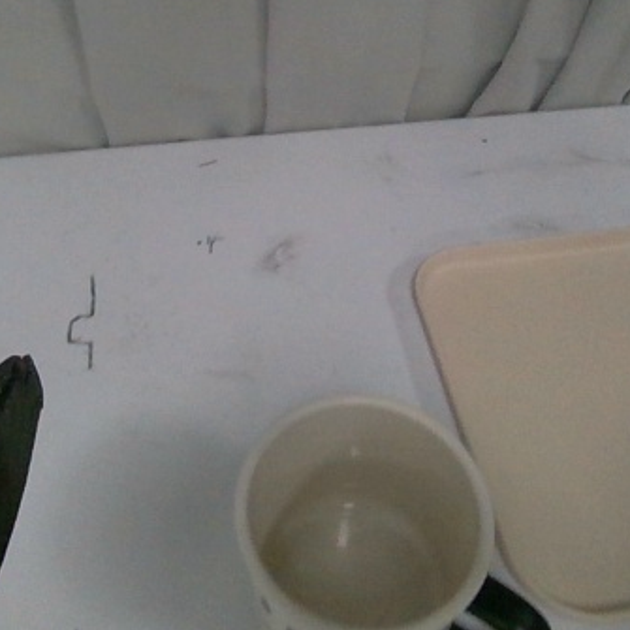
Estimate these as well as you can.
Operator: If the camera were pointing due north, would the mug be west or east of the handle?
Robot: west
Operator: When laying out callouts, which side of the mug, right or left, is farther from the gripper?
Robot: right
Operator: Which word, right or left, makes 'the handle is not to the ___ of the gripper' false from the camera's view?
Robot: right
